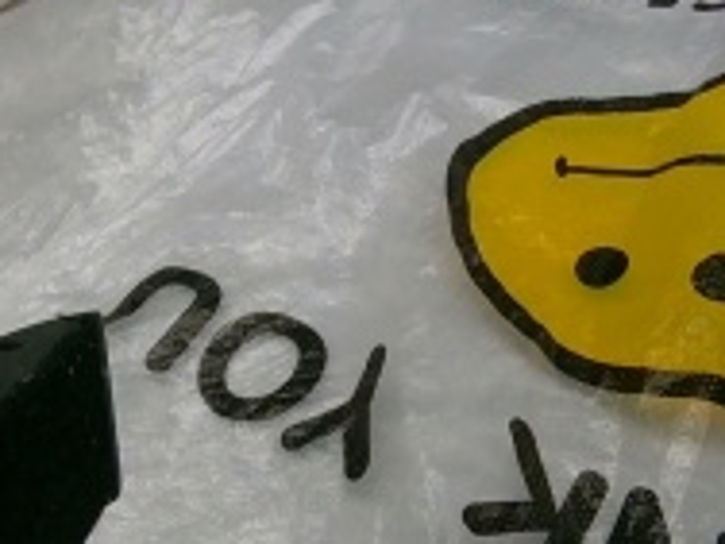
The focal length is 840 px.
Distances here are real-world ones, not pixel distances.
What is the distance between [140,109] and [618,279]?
0.14 metres

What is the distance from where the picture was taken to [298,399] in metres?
0.17

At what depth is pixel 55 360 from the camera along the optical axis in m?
0.08

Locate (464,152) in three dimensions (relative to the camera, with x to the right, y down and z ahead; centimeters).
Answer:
(2.7, -3.1, 21.6)

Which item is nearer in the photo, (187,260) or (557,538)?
(557,538)

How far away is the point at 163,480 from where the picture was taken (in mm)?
164

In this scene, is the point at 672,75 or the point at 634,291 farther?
the point at 672,75

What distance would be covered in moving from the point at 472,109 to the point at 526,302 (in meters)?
0.07

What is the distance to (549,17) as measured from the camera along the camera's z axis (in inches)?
9.74

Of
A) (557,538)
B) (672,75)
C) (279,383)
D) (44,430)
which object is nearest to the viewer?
(44,430)

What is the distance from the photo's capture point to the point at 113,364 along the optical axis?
18.4cm

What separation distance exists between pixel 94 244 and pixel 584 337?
0.389 ft

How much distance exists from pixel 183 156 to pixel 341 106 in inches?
1.77

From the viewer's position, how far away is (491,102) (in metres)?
0.23

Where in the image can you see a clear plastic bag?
(360,214)

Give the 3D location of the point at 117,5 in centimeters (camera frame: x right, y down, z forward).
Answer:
(-7.9, -8.6, 27.7)

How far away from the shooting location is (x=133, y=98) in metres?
0.24

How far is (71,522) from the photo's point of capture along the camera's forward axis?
0.08 m
